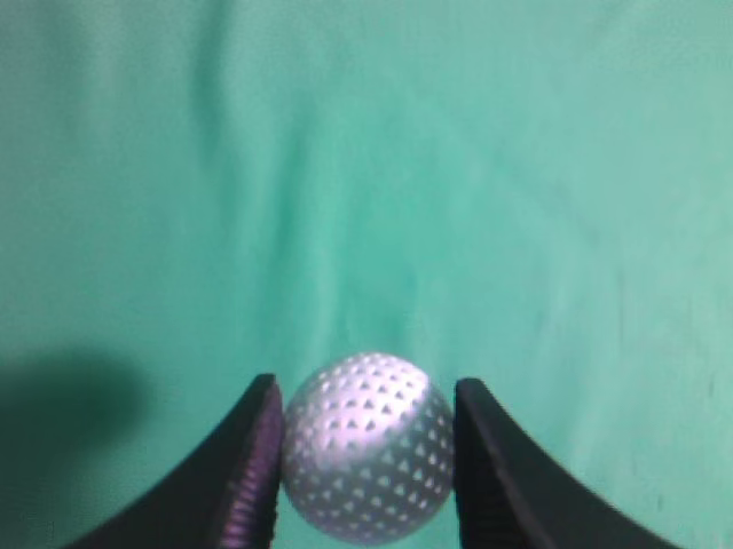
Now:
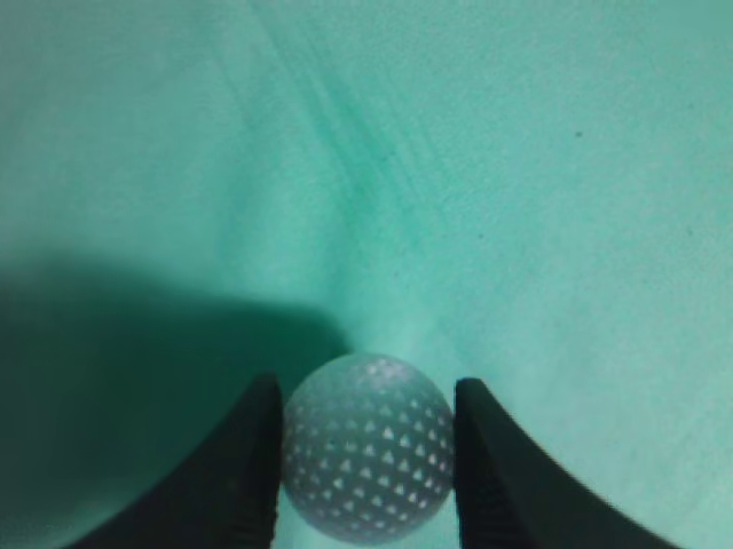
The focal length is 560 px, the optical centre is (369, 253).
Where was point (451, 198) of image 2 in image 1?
out of view
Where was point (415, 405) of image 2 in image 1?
moved
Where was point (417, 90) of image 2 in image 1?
out of view
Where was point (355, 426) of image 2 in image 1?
moved
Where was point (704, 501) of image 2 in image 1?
[481, 72]
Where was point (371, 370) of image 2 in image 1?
moved
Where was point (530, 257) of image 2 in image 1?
out of view
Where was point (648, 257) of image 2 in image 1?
out of view
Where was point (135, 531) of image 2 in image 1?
on the gripper
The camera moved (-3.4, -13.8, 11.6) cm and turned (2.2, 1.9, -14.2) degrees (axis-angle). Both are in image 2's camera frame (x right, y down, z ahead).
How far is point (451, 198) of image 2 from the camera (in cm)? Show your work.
Same point in image 1: out of view, so can't triangulate
Depth: about 17.6 cm
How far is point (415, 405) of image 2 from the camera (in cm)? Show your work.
Same point in image 1: it moved, so can't triangulate
Depth: about 11.2 cm
